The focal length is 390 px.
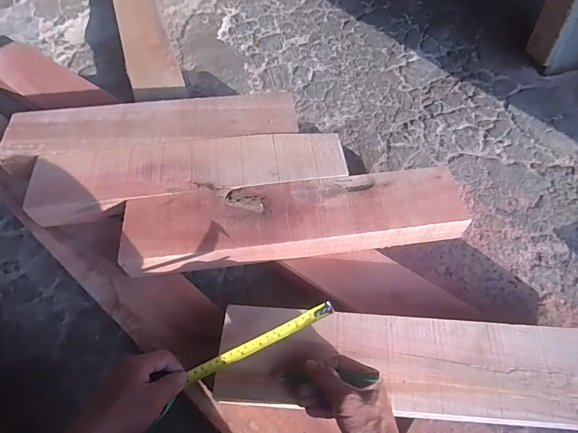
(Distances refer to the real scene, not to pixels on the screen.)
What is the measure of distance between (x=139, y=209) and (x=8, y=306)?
0.300 m

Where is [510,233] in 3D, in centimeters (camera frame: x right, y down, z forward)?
(42.7, 3.3, 75.0)

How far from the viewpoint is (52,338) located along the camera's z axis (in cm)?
65.8

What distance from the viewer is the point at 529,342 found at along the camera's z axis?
52.9cm

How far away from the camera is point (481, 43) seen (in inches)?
41.27

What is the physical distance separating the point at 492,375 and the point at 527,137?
23.34 inches

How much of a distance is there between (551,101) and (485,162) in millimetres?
263

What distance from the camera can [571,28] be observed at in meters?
0.847

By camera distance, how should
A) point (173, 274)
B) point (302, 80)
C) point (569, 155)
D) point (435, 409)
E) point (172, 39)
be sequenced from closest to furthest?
point (435, 409)
point (173, 274)
point (569, 155)
point (302, 80)
point (172, 39)

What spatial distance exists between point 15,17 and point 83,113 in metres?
0.703

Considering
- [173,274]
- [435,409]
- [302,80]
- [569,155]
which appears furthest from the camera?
[302,80]

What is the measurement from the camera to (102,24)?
117.5 cm

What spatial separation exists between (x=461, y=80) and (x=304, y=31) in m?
0.455

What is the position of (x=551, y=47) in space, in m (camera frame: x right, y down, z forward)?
(0.587, -0.377, 0.872)

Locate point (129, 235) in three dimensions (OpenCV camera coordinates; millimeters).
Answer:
(-255, 31, 626)

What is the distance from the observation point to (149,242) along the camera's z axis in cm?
62.3

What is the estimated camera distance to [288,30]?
3.689ft

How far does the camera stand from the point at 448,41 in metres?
1.073

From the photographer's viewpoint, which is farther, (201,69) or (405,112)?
(201,69)

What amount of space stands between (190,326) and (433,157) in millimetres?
613

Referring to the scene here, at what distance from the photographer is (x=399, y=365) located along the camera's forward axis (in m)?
0.514

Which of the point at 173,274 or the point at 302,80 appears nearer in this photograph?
the point at 173,274
